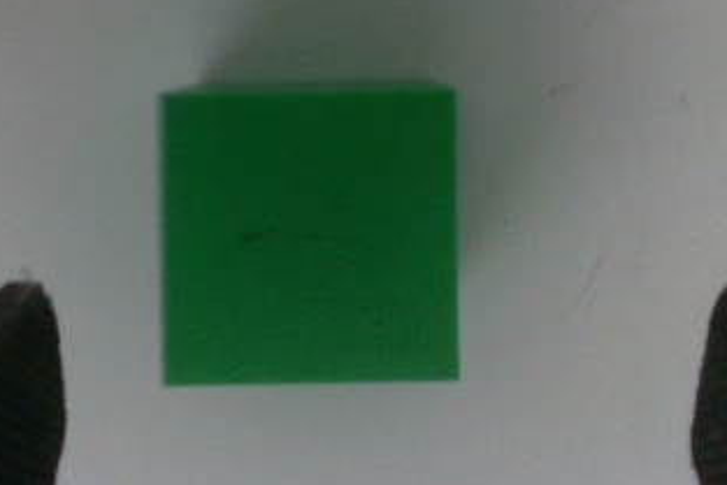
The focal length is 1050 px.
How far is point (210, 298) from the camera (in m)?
0.17
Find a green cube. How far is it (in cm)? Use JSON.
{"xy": [310, 165], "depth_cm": 17.1}
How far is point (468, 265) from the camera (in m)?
0.23
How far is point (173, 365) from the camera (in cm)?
17.2
